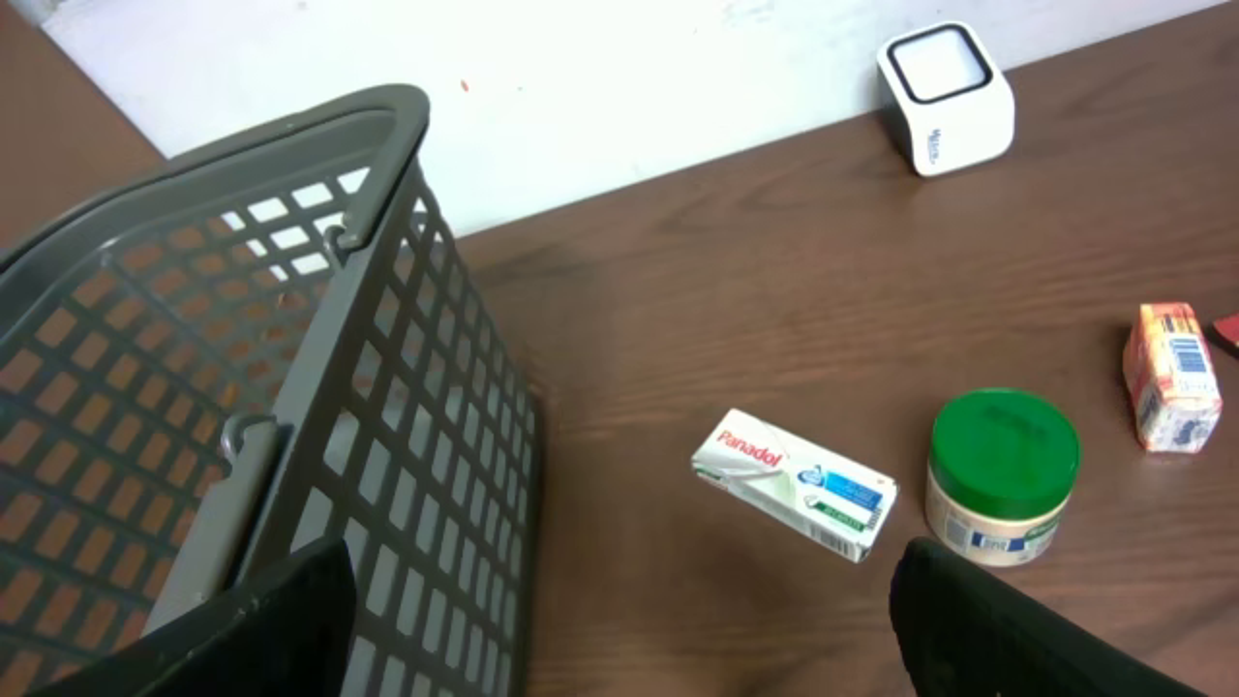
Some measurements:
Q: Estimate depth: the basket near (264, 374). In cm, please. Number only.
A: 48.1
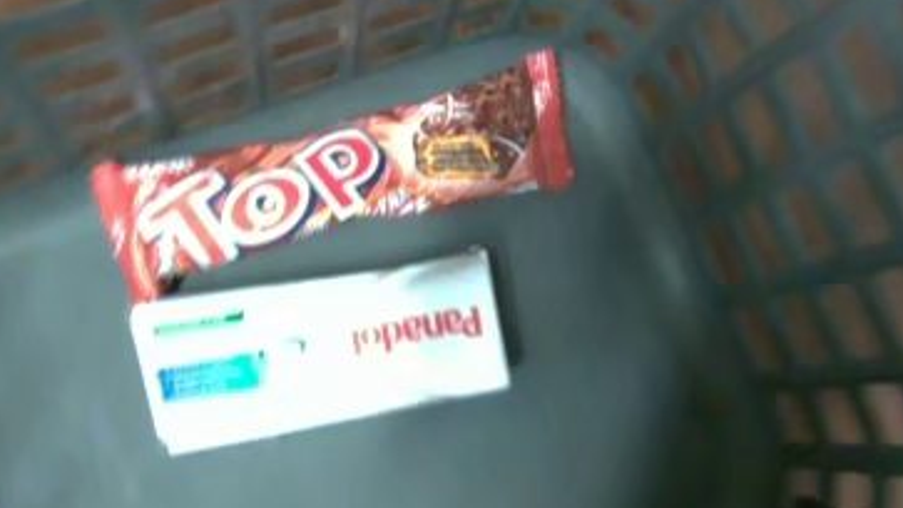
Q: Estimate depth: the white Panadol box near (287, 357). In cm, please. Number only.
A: 27.6
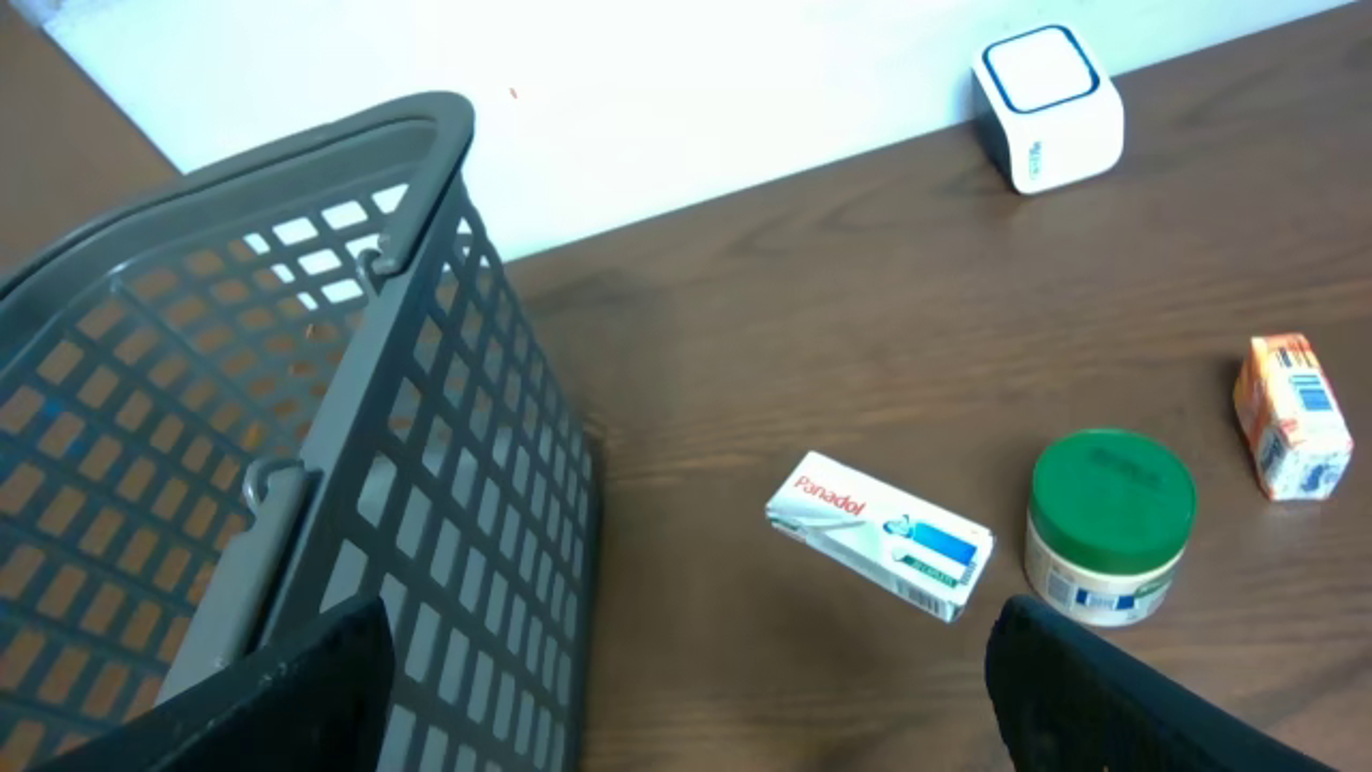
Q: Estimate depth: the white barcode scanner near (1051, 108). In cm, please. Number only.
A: 54.1
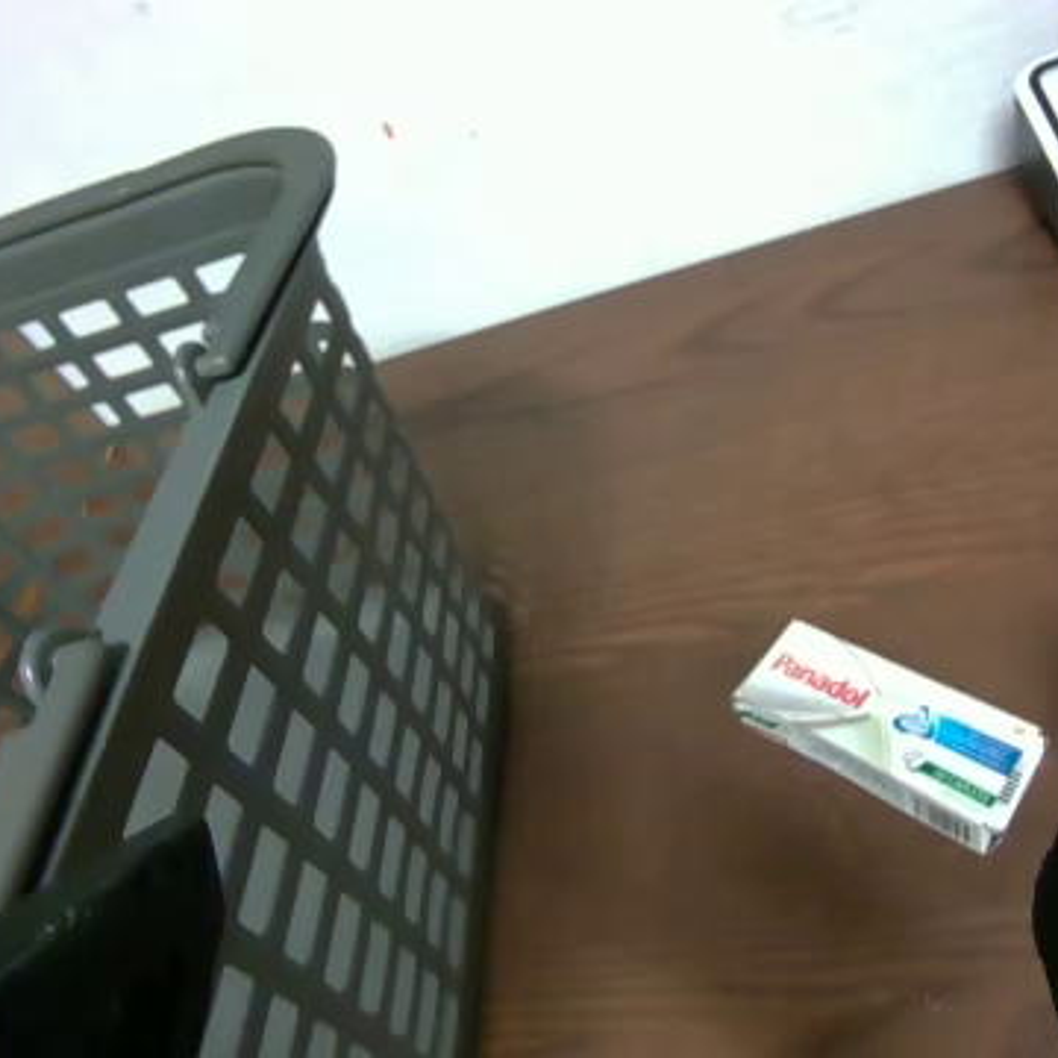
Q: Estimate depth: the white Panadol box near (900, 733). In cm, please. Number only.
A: 38.8
